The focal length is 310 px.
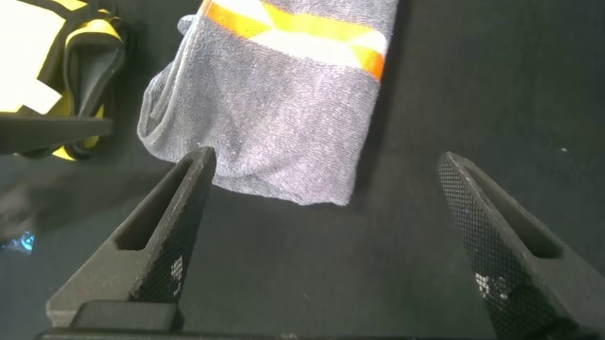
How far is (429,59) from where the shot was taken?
0.255m

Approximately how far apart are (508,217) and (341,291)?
198 mm

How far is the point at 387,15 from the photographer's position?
9.35 inches

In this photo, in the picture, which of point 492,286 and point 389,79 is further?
point 389,79

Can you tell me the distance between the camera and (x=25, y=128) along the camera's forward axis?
0.209m

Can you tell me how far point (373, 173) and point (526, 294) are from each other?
189 mm

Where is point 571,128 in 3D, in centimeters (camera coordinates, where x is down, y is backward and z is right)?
(-3.4, -23.3, 20.8)

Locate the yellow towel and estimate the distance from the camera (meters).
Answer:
(39, 57), 0.279 meters

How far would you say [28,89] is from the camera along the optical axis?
270 millimetres

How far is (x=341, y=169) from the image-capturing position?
0.243 m

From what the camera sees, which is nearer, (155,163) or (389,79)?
(389,79)

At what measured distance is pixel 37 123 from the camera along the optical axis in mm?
214

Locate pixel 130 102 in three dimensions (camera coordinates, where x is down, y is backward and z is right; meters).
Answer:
(-0.074, -0.318, -0.177)

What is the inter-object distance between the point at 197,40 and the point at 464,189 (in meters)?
0.211

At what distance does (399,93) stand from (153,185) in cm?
25.1

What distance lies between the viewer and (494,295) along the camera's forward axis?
0.292 ft

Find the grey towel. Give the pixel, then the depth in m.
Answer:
(283, 112), 0.245 m

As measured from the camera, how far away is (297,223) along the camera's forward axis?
0.274 metres

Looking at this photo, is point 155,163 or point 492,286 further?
point 155,163
